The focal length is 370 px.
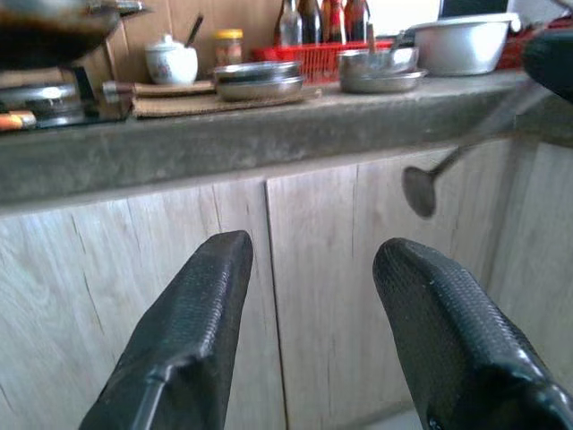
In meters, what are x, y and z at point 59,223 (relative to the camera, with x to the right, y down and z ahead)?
(-0.305, 0.011, 0.479)

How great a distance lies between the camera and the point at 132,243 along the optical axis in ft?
1.713

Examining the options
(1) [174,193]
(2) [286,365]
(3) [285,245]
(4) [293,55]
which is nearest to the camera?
(1) [174,193]

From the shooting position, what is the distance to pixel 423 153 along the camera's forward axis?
24.45 inches

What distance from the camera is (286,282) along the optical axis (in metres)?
0.631

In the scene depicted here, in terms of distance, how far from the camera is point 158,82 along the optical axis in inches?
33.89

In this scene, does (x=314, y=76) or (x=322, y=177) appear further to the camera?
(x=314, y=76)

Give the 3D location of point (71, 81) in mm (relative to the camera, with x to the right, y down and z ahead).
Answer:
(-395, -241, 653)

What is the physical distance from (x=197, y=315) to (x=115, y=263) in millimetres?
526

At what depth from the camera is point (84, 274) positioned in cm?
52.0

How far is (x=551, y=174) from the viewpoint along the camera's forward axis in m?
0.642

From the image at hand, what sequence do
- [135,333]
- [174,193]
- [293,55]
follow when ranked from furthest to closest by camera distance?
[293,55] > [174,193] > [135,333]

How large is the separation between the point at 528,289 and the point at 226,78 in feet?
2.323

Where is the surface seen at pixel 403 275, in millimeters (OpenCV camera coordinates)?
(26, 14, 84)

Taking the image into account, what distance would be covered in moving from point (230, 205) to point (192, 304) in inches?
19.20

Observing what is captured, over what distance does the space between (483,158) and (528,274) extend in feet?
0.861

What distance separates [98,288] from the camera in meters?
0.535

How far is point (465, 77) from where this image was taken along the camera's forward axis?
2.764 feet

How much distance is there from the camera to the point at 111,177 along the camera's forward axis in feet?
1.560

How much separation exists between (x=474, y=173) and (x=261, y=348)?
1.681ft

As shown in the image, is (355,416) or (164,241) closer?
(164,241)

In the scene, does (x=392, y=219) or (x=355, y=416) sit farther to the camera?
(x=355, y=416)

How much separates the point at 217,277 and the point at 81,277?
0.538m
